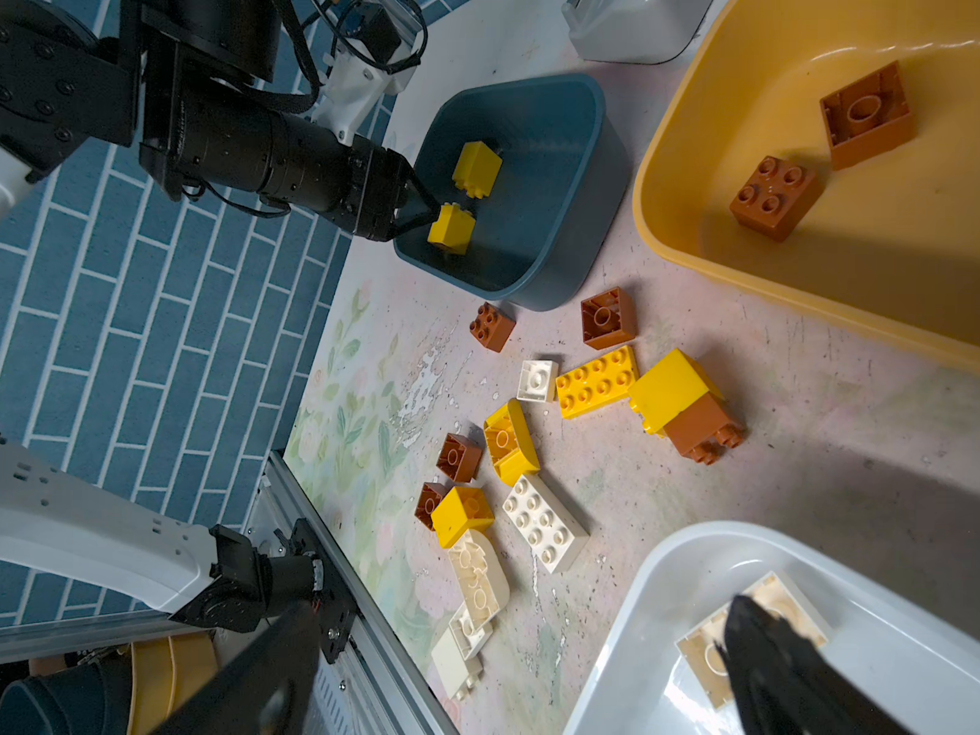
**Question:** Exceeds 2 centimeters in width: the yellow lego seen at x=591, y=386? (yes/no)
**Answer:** yes

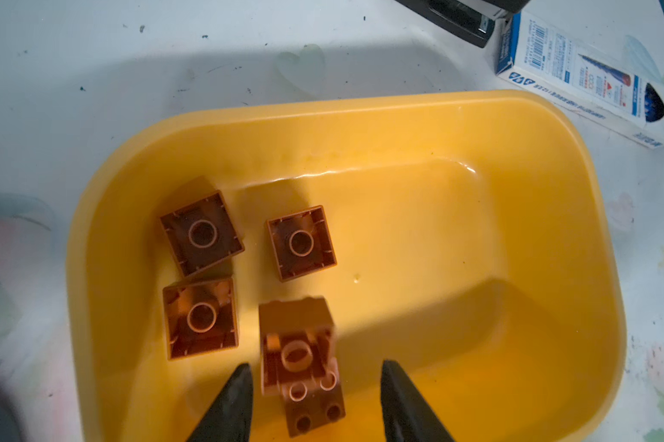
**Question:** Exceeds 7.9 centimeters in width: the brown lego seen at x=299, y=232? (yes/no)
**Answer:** no

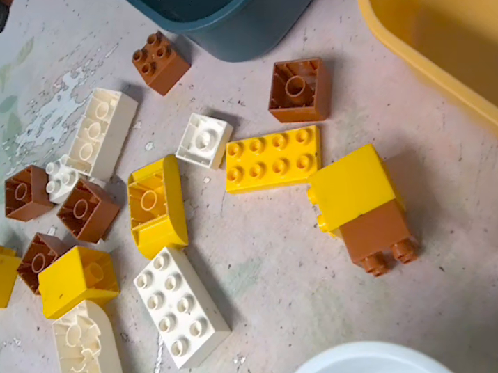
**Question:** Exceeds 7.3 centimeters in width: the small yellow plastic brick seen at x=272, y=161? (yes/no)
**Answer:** no

